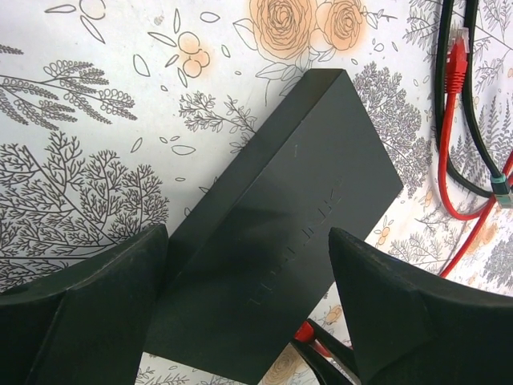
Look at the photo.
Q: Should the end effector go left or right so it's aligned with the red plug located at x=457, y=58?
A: right
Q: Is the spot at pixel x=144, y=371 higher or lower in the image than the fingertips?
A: lower
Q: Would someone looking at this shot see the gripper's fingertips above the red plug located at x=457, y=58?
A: no
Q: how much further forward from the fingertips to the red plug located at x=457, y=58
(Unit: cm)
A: 13.6
